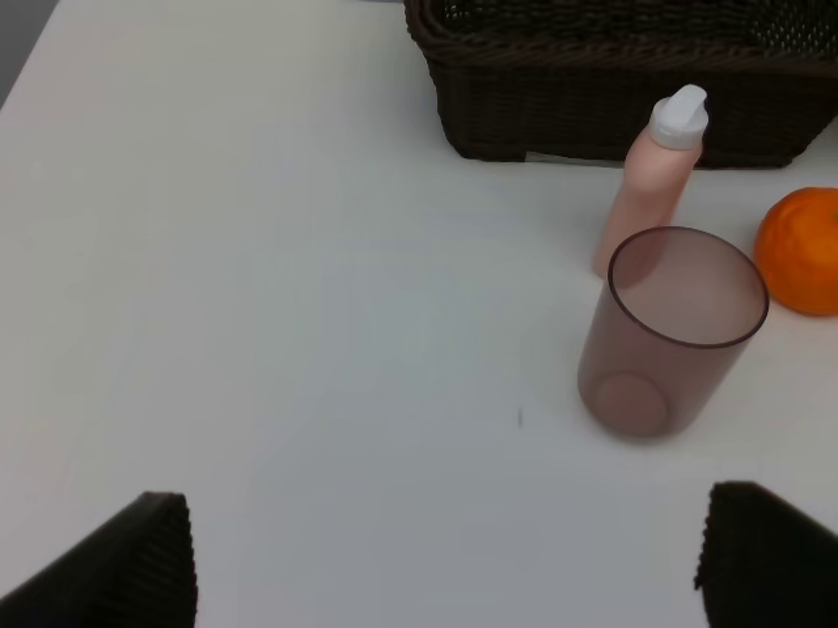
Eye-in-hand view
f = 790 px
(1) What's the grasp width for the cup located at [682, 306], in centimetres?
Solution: Width-wise, the cup located at [682, 306] comes in at 6.3 cm.
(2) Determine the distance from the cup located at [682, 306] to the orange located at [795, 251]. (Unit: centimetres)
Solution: Between the cup located at [682, 306] and the orange located at [795, 251], the distance is 10.1 cm.
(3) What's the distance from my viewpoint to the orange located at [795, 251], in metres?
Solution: In camera coordinates, the orange located at [795, 251] has a depth of 0.435 m.
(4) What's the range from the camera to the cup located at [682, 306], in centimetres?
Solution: From the lens, the cup located at [682, 306] is about 37.9 cm away.
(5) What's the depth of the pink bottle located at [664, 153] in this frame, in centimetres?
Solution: The estimated depth of the pink bottle located at [664, 153] from the camera is 40.2 cm.
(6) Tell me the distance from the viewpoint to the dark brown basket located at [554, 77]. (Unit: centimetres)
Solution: The dark brown basket located at [554, 77] sits 45.6 cm from the camera.
